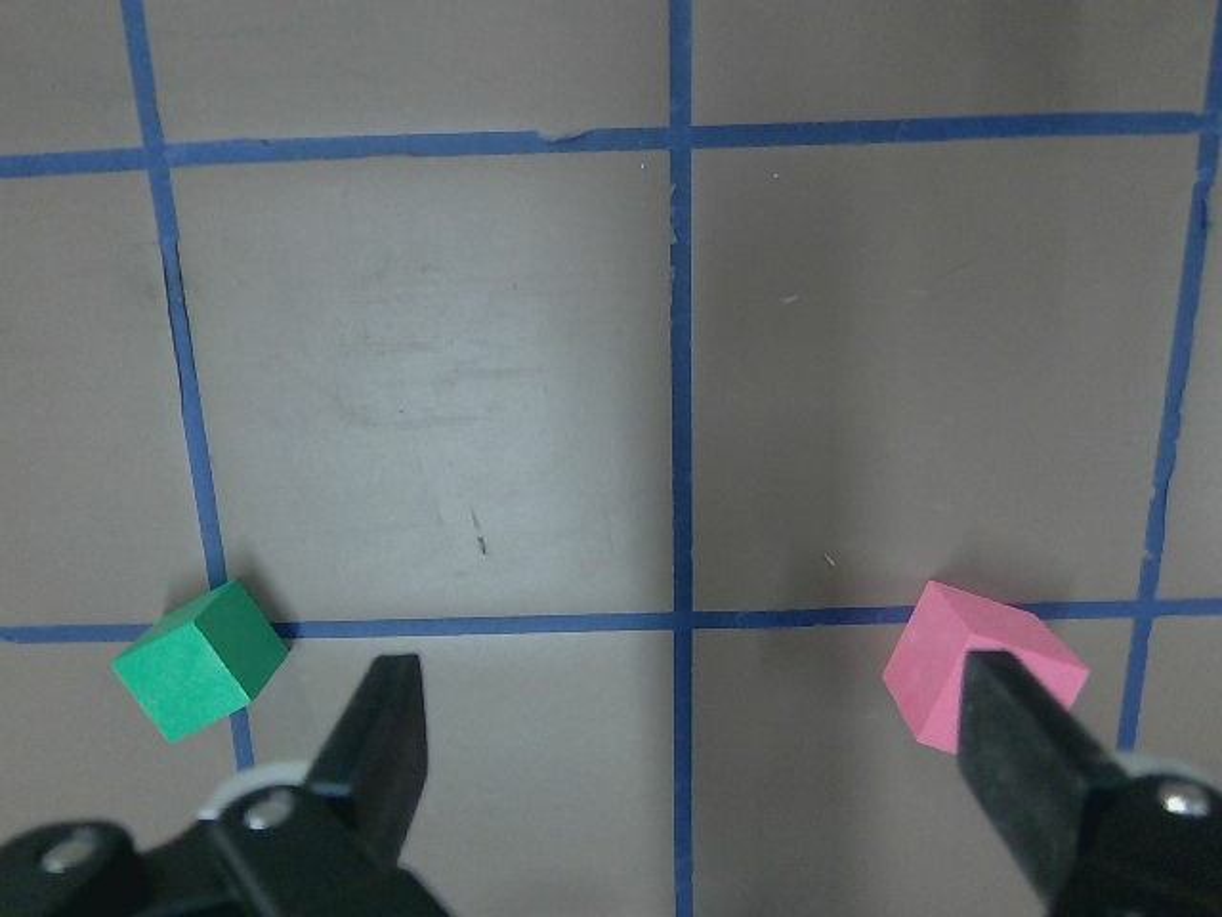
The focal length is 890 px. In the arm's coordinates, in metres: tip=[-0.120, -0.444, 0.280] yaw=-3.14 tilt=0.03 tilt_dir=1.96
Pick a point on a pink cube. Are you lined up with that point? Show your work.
Pink cube: pixel (951, 621)
Going straight down, the gripper lands at: (655, 399)
Offset right in the image ≈ 0.137 m
Offset up in the image ≈ -0.101 m
Image right, in the arm's axes = (cos(yaw), sin(yaw)) = (cos(-3.14), sin(-3.14)) = (-1.000, -0.002)
Image up, in the arm's axes = (-sin(yaw), cos(yaw)) = (0.002, -1.000)
Move = offset right × image right + offset up × image up = 0.137 × (-1.000, -0.002) + (-0.101) × (0.002, -1.000) = (-0.137, 0.101) m
New position = tip + move = (-0.120, -0.444) + (-0.137, 0.101) = (-0.257, -0.343) m
Distance to move = √((-0.137)² + 0.101²) = 0.170 m
Lined up (within 0.02 m)? 0.170 ≥ 0.02, so no
